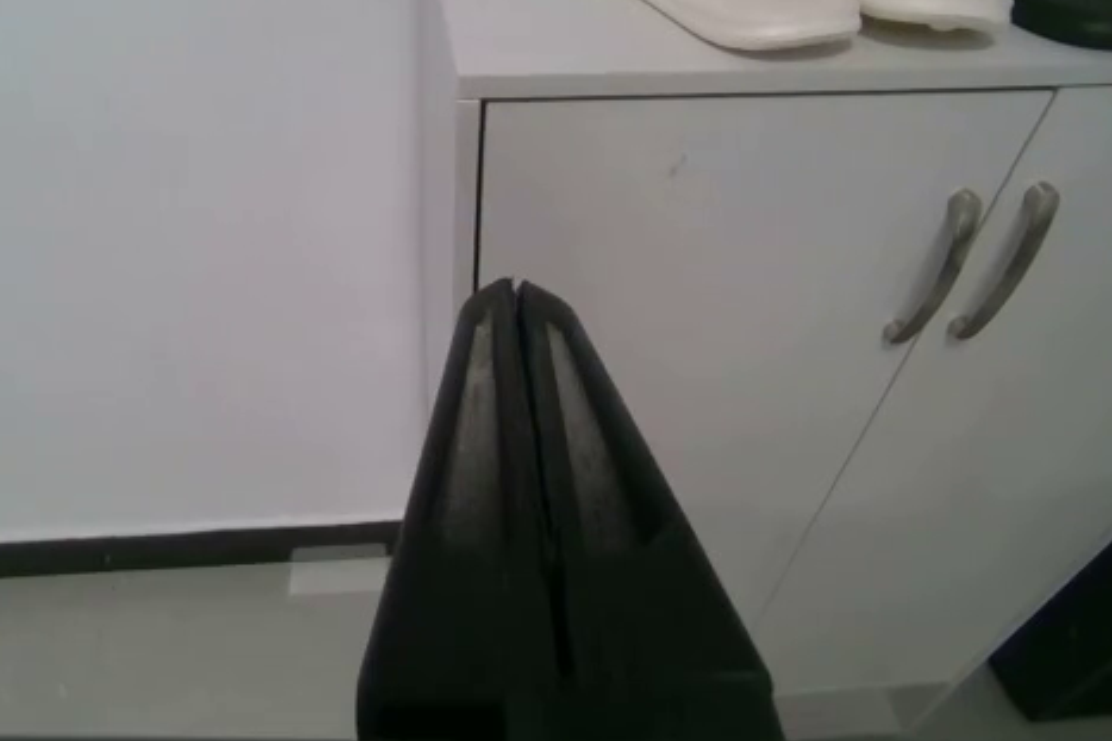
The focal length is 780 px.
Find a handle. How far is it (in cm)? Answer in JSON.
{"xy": [1039, 203], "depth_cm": 38.4}
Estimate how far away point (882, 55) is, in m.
0.338
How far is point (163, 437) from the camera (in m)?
0.872
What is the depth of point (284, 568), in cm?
103.0
